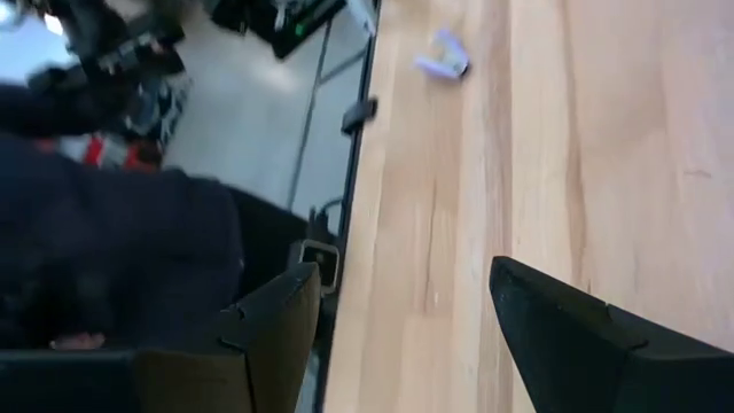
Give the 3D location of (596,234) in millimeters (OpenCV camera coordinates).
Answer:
(137, 16, 220)

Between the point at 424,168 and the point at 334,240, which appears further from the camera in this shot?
the point at 334,240

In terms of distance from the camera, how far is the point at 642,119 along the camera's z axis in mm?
221

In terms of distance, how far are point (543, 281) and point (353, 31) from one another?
53.8 centimetres

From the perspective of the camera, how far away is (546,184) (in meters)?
0.253

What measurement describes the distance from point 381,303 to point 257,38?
549 mm

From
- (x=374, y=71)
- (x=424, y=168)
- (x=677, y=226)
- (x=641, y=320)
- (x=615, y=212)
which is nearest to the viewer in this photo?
(x=641, y=320)

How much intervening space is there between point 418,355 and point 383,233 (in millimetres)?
118

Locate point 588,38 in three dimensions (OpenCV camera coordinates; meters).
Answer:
(0.158, -0.122, 0.262)

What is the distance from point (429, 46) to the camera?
0.393m

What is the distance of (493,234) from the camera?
0.272 meters

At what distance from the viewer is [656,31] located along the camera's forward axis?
0.754 feet

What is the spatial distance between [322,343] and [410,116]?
25.0 cm

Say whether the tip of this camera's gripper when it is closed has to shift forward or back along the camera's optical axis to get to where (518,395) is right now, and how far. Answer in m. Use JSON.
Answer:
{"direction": "forward", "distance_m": 0.115}

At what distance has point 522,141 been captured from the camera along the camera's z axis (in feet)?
0.910

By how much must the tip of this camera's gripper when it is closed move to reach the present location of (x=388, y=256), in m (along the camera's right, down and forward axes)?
(0.008, 0.026, 0.237)

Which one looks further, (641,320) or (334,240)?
(334,240)

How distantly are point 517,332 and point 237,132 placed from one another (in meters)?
2.725

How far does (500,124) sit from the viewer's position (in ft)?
0.976

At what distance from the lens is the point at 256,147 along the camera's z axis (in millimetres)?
2446

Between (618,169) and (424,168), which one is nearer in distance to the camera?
(618,169)

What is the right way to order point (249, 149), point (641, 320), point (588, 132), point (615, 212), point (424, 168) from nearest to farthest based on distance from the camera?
1. point (641, 320)
2. point (615, 212)
3. point (588, 132)
4. point (424, 168)
5. point (249, 149)

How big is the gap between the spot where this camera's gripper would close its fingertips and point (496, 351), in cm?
17.0

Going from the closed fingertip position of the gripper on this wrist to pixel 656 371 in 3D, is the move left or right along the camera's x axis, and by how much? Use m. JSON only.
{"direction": "right", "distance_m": 0.030}

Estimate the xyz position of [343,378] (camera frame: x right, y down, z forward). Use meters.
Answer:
(-0.023, 0.155, 0.339)

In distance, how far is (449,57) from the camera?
0.351 metres

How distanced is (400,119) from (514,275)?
0.325 meters
